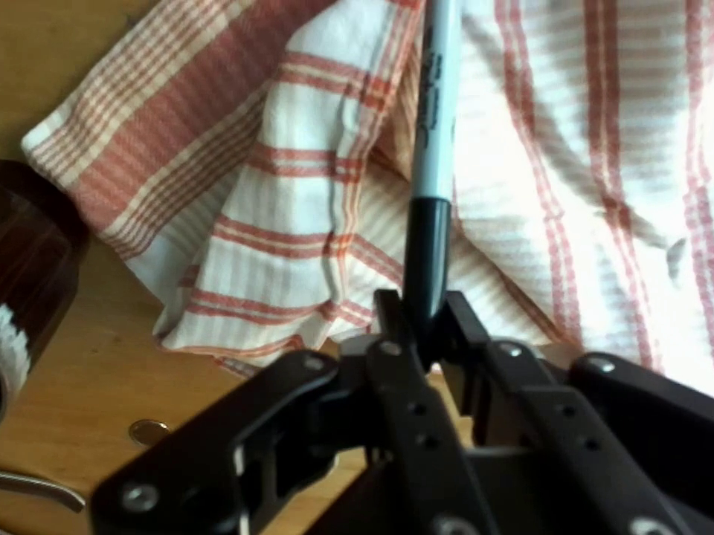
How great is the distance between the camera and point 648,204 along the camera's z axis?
200mm

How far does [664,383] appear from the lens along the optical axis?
0.119 m

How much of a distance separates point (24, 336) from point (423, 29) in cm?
15.6

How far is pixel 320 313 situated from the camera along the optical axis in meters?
0.218

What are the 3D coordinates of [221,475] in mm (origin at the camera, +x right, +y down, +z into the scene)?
(-22, 34, 87)

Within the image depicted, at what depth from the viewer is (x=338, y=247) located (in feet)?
0.661

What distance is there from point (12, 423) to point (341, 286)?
22.6 centimetres

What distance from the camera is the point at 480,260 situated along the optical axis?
223 millimetres

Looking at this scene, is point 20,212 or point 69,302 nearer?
point 20,212

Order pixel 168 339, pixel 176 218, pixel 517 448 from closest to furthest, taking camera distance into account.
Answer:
pixel 517 448, pixel 168 339, pixel 176 218

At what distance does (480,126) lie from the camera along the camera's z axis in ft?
0.627

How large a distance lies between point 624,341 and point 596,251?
42 mm

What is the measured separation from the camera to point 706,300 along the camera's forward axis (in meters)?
0.218

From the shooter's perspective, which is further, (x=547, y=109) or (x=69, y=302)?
(x=69, y=302)

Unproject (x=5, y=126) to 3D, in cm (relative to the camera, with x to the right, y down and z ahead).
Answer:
(-13.6, -5.5, 20.3)

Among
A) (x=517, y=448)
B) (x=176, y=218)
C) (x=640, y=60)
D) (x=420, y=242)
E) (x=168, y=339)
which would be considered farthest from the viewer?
(x=176, y=218)

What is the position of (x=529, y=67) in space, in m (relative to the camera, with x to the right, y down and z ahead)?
(0.056, -0.066, 0.186)

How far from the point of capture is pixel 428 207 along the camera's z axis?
155 millimetres

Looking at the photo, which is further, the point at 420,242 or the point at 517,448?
the point at 420,242

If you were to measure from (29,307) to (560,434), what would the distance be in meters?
0.164

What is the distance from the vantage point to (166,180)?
0.218 metres

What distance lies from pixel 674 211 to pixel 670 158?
0.071ft

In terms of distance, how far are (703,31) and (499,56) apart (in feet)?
0.184
